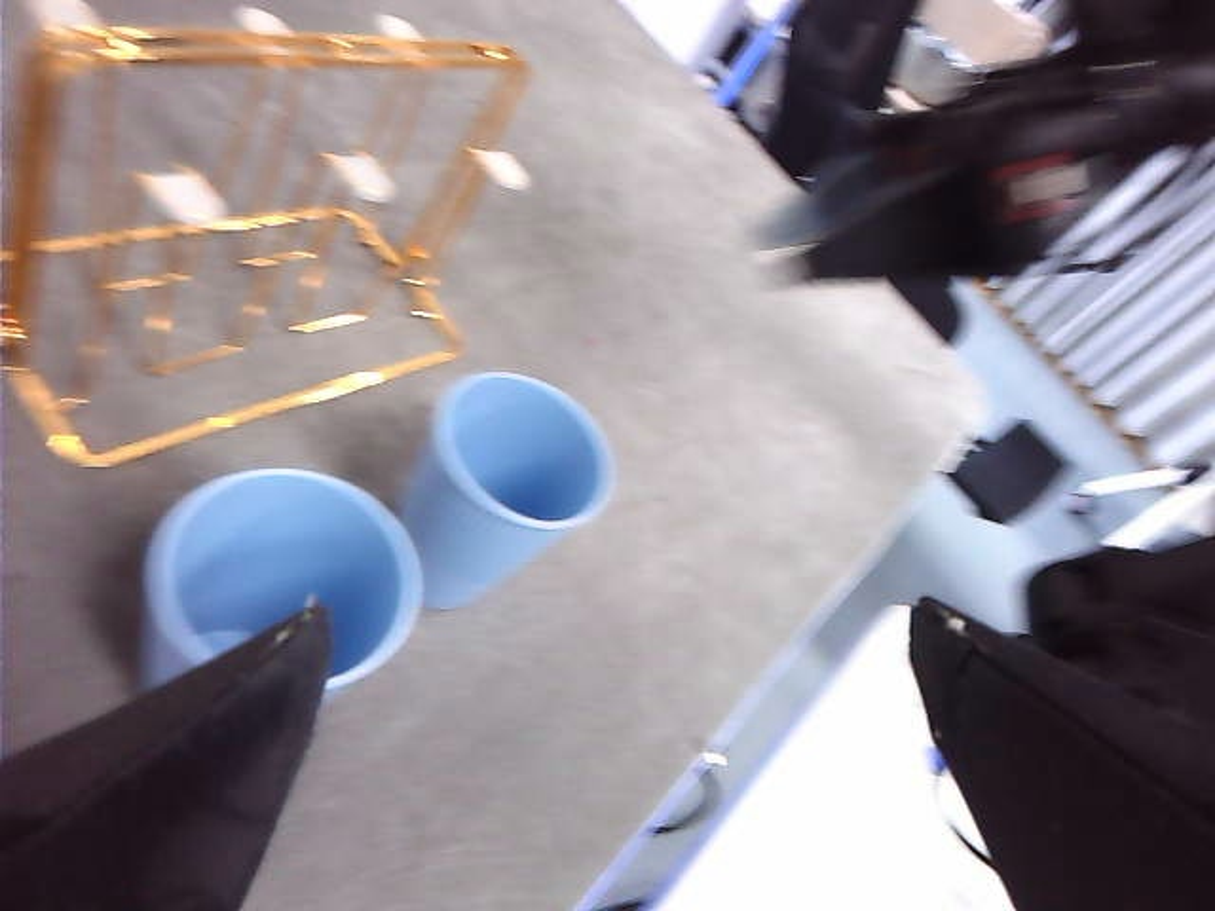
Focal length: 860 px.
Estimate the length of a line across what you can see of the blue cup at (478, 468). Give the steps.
Actual size ≈ 7.7 cm
Endpoints: (437, 408), (537, 553)
Apparent size = sqrt((537 - 437)^2 + (553 - 408)^2) = 176 px
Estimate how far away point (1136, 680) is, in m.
0.494
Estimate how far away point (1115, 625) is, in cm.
51.5
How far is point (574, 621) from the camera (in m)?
0.473
